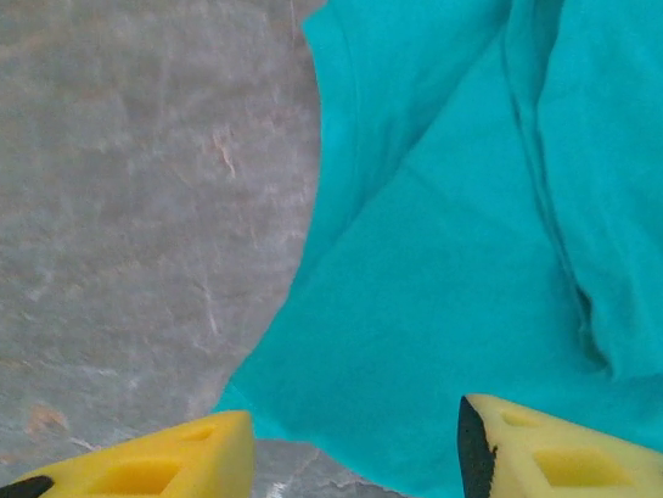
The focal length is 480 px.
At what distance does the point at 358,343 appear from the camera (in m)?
0.18

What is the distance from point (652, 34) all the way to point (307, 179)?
0.474 feet

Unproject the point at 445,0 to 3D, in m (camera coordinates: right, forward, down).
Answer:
(0.046, 0.191, -0.101)

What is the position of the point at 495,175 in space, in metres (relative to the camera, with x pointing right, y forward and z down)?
(0.063, 0.180, -0.028)

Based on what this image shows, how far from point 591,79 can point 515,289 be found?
0.09m

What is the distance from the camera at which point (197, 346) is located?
0.20 meters

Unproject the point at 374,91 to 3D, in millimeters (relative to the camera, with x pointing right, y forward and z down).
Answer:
(17, 189, -62)

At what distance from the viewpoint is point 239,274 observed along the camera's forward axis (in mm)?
201

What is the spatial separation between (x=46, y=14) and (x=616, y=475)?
283mm

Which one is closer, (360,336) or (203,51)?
(360,336)

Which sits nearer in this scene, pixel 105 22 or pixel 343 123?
pixel 343 123

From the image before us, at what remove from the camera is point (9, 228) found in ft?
0.74

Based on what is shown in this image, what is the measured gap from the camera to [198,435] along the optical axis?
0.08m

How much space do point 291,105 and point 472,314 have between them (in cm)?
11.4

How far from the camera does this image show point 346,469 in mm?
185

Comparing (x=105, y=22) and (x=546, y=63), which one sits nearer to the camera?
(x=546, y=63)

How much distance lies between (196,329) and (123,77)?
0.394 feet

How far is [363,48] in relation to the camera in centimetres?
19.1

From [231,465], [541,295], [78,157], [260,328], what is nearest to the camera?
[231,465]

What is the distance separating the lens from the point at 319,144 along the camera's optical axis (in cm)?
20.1

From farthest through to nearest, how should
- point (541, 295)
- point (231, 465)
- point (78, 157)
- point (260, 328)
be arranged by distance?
1. point (78, 157)
2. point (260, 328)
3. point (541, 295)
4. point (231, 465)

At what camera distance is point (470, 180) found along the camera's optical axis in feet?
0.59

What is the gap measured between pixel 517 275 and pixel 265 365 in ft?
0.33
